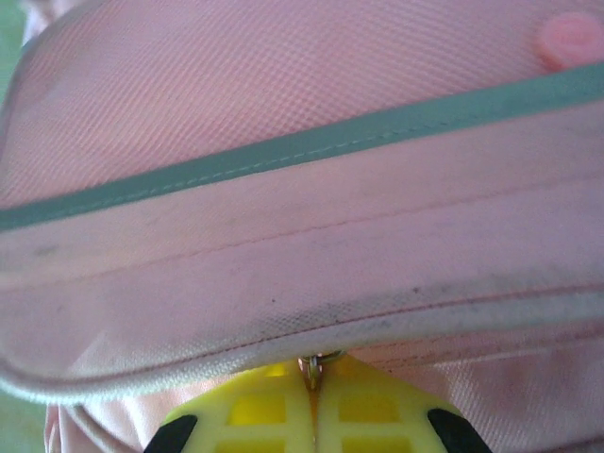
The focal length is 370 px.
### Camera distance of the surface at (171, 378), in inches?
3.3 inches

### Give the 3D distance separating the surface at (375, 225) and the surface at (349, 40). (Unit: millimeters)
59 millimeters

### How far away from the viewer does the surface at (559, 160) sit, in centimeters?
9.0 centimeters

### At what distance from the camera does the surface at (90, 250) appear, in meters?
0.108 meters

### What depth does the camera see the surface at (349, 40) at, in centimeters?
10.9 centimeters

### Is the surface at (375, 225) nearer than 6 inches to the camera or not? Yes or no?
yes

